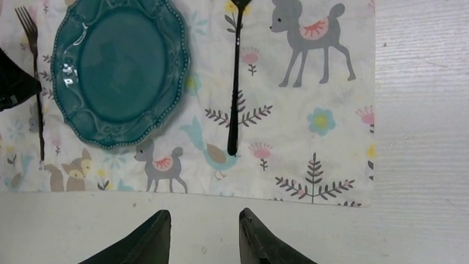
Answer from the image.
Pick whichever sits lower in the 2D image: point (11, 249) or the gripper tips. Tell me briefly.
In the 2D image, point (11, 249) appears lower than the gripper tips.

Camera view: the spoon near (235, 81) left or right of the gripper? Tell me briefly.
Should be right.

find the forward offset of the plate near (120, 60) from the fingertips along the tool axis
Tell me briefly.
About 0.281 m.

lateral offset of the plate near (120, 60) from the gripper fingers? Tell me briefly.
0.111 m left, roughly.

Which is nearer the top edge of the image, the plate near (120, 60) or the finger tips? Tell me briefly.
The plate near (120, 60) is nearer the top of the image than the finger tips.

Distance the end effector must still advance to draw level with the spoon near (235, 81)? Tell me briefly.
Looks like 0.215 m.

